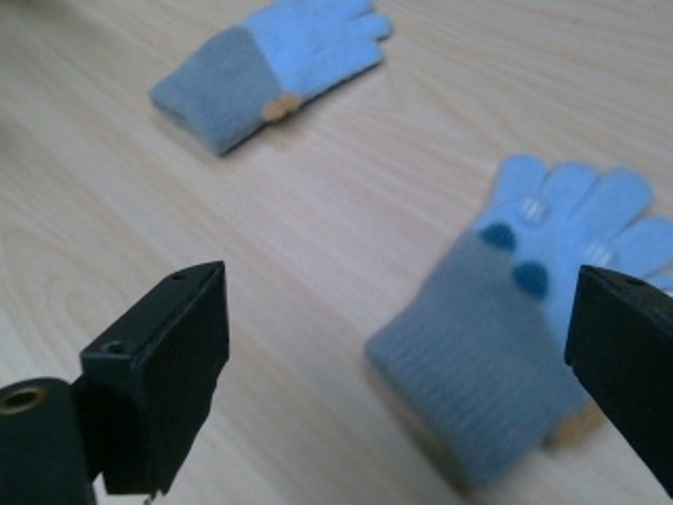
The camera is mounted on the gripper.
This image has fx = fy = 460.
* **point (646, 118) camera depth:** 206 millimeters
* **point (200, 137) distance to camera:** 224 millimeters
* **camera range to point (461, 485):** 136 millimeters
